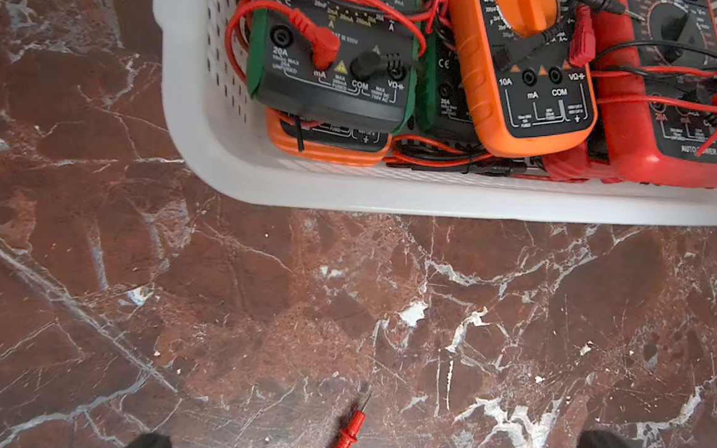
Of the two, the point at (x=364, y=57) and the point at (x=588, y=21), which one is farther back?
The point at (x=588, y=21)
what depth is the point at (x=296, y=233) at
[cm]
27.3 cm
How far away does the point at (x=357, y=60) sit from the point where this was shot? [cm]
18.5 cm
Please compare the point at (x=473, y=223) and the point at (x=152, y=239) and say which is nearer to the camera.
The point at (x=152, y=239)
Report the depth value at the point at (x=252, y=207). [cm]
26.6 cm
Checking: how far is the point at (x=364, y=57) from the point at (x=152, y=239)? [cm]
15.7 cm
